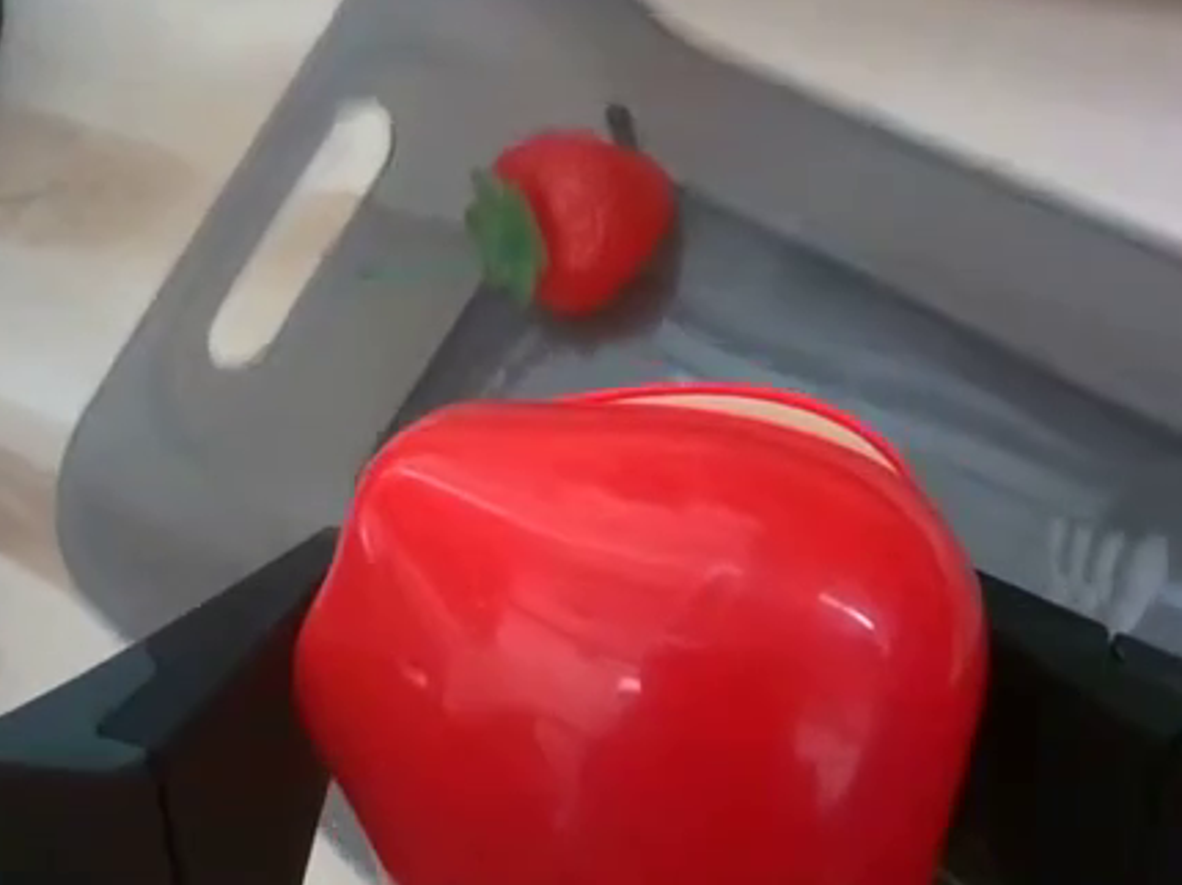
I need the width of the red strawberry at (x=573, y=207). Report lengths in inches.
approximately 1.6 in
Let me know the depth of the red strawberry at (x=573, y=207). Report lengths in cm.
approximately 18.2 cm
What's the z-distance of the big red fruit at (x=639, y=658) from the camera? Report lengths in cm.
approximately 6.6 cm
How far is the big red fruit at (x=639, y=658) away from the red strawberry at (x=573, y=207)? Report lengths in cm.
approximately 13.0 cm
